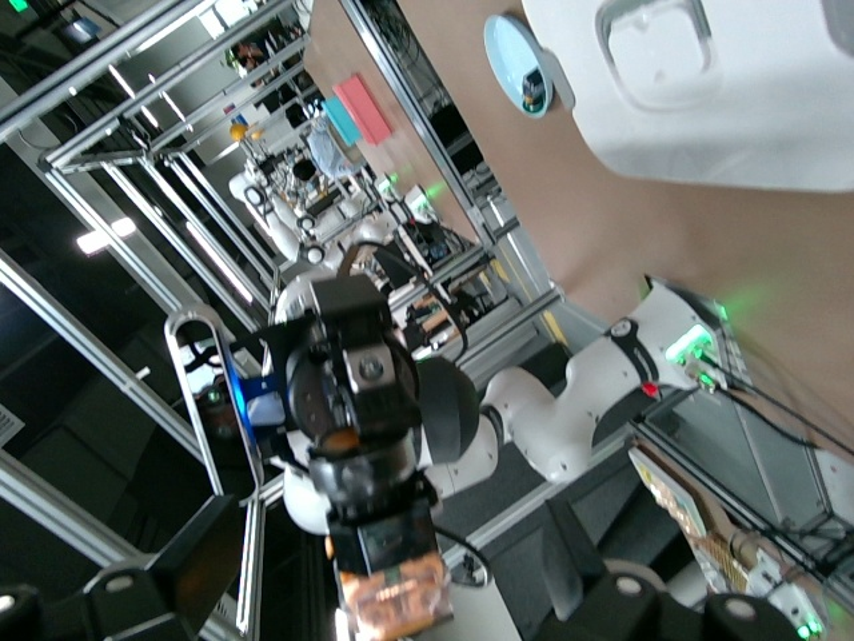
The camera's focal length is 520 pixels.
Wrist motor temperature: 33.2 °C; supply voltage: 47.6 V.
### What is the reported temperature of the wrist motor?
33.2 °C

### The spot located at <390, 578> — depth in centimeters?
16.1 cm

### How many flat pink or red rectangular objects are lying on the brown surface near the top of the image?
There is one such object.

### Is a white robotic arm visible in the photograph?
Yes, a white robotic arm is visible.

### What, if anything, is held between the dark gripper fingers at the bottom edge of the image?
Nothing

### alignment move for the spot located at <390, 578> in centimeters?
Left by 0.2 cm / down by 2.0 cm

